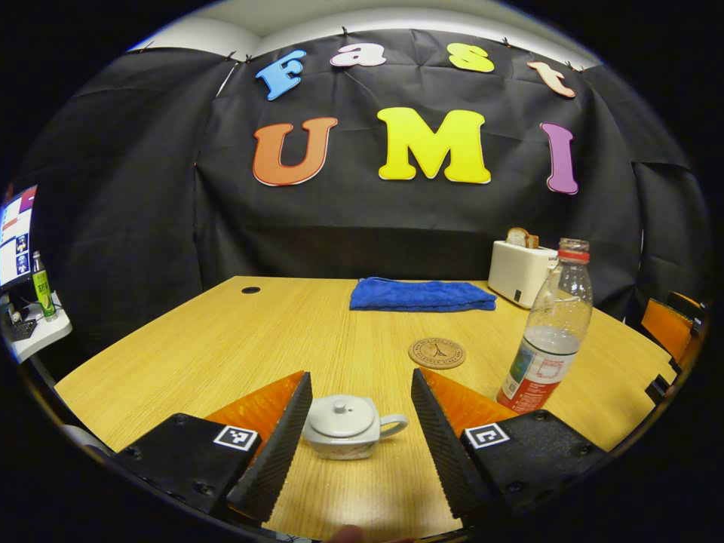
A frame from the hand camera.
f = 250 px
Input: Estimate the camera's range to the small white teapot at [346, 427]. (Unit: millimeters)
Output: Looks like 122 millimeters.
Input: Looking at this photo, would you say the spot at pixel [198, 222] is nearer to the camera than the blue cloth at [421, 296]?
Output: No.
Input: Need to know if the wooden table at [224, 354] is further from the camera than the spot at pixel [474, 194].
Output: No.
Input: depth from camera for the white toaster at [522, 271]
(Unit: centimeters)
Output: 48.7 centimeters from the camera.
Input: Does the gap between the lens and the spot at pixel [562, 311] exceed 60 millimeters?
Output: Yes.
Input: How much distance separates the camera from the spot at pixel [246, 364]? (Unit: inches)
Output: I'd estimate 11.5 inches.
